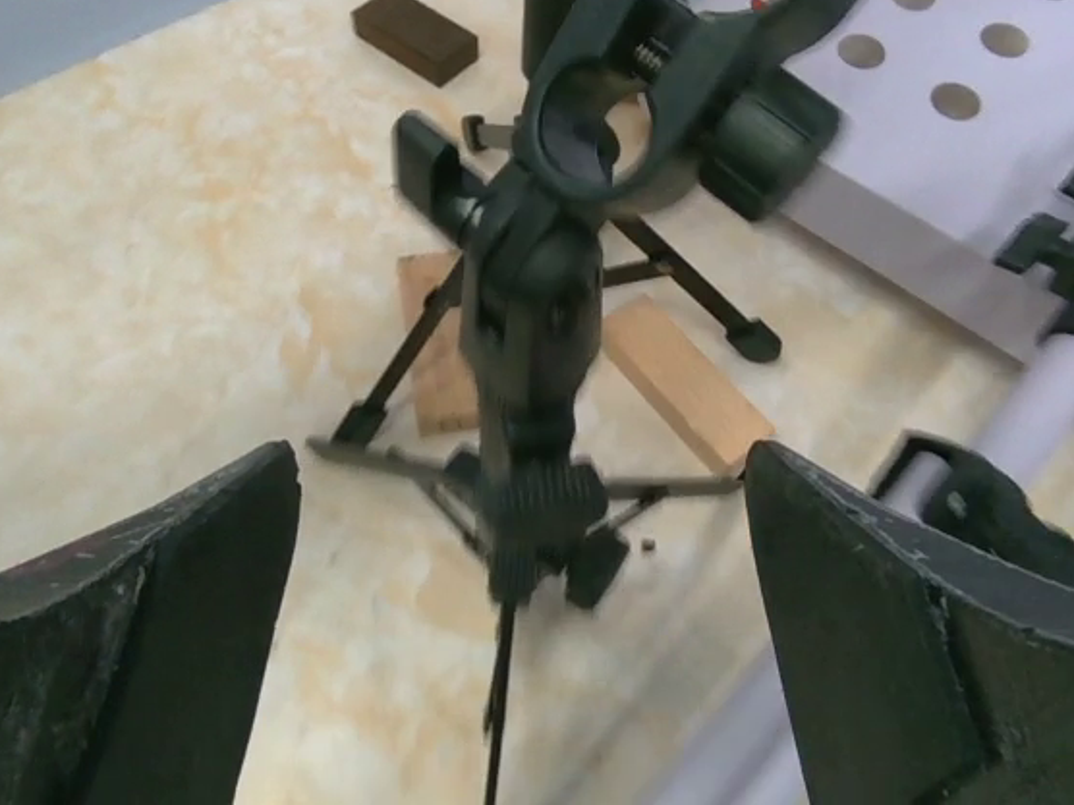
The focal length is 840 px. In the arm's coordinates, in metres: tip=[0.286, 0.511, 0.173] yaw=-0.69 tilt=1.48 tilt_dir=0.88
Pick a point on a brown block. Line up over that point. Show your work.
Brown block: pixel (414, 35)
Going straight down, the gripper lands at: (523, 462)
Offset right in the image: about -0.054 m
Offset up in the image: about 0.290 m
Image right, in the arm's axes = (cos(yaw), sin(yaw)) = (cos(-0.69), sin(-0.69)) = (0.771, -0.637)
Image up, in the arm's axes = (-sin(yaw), cos(yaw)) = (0.637, 0.771)
Move = offset right * image right + offset up * image up = -0.054 * (0.771, -0.637) + 0.290 * (0.637, 0.771) = (0.143, 0.258) m
Target = tip + move = (0.286, 0.511) + (0.143, 0.258) = (0.429, 0.769) m
Length of the move = sqrt(0.143^2 + 0.258^2) = 0.295 m
Lined up before moving (within 0.02 m)? 0.295 >= 0.02, so no
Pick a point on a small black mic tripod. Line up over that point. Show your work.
Small black mic tripod: pixel (537, 323)
Going straight down, the gripper lands at: (523, 462)
Offset right in the image: about 0.000 m
Offset up in the image: about 0.004 m
Image right, in the arm's axes = (cos(yaw), sin(yaw)) = (cos(-0.69), sin(-0.69)) = (0.771, -0.637)
Image up, in the arm's axes = (-sin(yaw), cos(yaw)) = (0.637, 0.771)
Move = offset right * image right + offset up * image up = 0.000 * (0.771, -0.637) + 0.004 * (0.637, 0.771) = (0.003, 0.003) m
Target = tip + move = (0.286, 0.511) + (0.003, 0.003) = (0.289, 0.514) m
Length of the move = sqrt(0.003^2 + 0.003^2) = 0.004 m
Lined up before moving (within 0.02 m)? 0.004 < 0.02, so yes
